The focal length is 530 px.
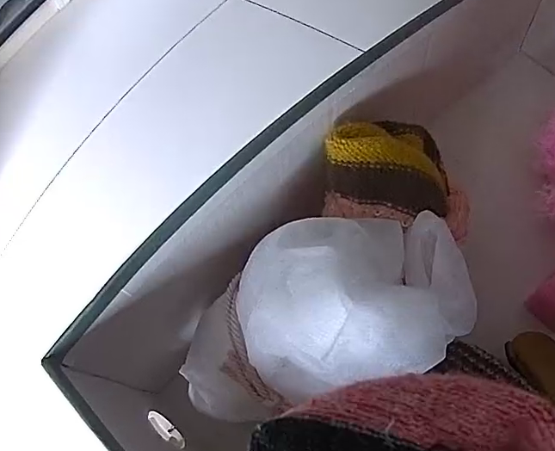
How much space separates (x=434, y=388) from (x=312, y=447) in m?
0.022

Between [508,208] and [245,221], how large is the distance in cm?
14.1

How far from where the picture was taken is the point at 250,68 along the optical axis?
105.6 centimetres

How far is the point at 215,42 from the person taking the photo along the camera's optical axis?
1105 mm

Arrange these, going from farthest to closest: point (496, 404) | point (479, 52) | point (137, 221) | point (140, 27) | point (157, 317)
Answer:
point (140, 27) → point (137, 221) → point (479, 52) → point (157, 317) → point (496, 404)

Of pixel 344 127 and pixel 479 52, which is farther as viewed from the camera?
pixel 479 52

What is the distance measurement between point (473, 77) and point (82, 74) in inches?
42.11

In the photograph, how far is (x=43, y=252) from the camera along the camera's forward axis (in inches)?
37.90

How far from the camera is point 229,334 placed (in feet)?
0.584

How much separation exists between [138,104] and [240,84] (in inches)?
8.56

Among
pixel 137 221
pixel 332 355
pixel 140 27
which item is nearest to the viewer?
pixel 332 355

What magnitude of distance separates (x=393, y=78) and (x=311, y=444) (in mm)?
160

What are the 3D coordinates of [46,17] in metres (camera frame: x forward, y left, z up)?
(1.236, 0.640, 0.551)

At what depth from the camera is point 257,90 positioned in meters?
1.028

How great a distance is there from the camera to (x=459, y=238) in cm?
20.2

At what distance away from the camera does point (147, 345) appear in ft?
0.657

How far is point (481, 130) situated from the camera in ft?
0.899

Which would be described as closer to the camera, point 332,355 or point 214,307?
point 332,355

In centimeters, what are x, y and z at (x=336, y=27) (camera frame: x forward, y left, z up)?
(107.6, -10.0, 42.3)

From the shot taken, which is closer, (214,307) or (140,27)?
(214,307)

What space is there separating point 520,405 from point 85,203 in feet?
3.306

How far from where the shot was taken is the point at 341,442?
77 millimetres

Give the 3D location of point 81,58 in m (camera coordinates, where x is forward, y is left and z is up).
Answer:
(1.160, 0.484, 0.397)
